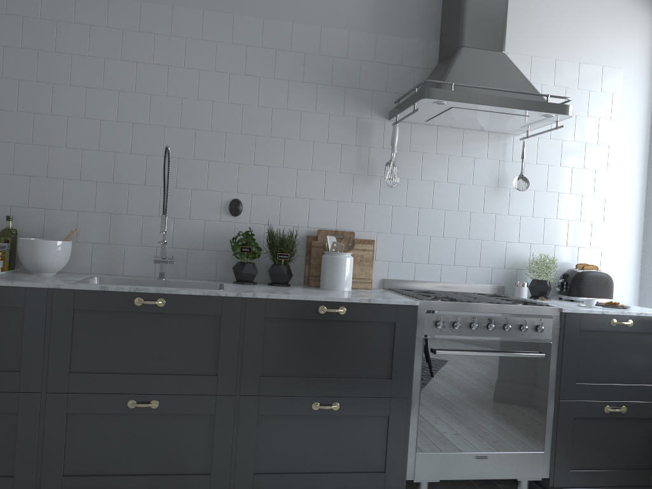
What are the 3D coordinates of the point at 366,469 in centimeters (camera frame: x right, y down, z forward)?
(20, 109, 274)

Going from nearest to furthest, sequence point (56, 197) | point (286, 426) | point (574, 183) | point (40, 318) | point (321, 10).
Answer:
point (40, 318), point (286, 426), point (56, 197), point (321, 10), point (574, 183)

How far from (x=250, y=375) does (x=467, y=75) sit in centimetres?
190

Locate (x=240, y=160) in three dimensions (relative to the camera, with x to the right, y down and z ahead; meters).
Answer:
(-0.48, -0.47, 3.20)

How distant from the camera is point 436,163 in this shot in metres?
3.41

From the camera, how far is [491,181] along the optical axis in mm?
3484

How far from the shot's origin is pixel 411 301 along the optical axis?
9.02ft

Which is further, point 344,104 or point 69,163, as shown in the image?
point 344,104

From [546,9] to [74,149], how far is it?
9.64 ft

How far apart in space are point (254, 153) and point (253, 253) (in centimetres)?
58

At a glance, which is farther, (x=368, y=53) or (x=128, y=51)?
(x=368, y=53)

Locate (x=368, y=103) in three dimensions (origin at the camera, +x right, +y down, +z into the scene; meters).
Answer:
(0.25, -0.83, 3.33)

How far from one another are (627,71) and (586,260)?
4.10ft

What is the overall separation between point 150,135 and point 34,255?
0.87 metres

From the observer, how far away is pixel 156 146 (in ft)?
10.2

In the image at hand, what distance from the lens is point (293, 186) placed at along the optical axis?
3.25 meters

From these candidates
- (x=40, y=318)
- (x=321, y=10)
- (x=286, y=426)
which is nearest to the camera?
(x=40, y=318)

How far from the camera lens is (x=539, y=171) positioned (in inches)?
140

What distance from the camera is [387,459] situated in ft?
9.00

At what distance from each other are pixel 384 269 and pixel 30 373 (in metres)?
1.92

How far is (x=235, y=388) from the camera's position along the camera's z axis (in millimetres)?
2602

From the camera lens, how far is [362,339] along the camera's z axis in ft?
8.92

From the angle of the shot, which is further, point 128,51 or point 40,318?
point 128,51
